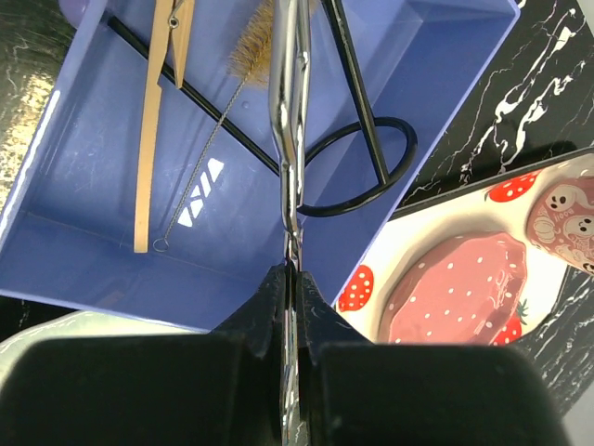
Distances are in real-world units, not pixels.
The distance of pixel (102, 190) from pixel (171, 79) is about 0.07 meters.
Seen from the camera, pixel (102, 190) lies at a depth of 0.20 meters.
Looking through the camera, pixel (171, 79) is about 0.19 meters away.
